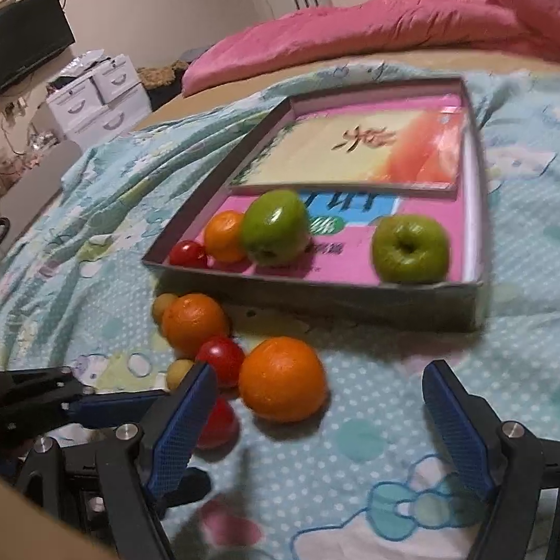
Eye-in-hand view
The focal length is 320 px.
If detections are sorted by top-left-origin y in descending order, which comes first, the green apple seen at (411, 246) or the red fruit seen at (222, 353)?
the red fruit
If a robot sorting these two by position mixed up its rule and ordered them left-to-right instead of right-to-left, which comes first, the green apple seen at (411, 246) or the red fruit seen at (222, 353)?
the red fruit
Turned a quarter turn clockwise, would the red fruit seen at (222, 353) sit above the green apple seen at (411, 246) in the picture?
yes
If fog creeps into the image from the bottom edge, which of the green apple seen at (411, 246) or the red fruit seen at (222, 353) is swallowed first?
the red fruit
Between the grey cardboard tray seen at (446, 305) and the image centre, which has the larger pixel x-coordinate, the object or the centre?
the object
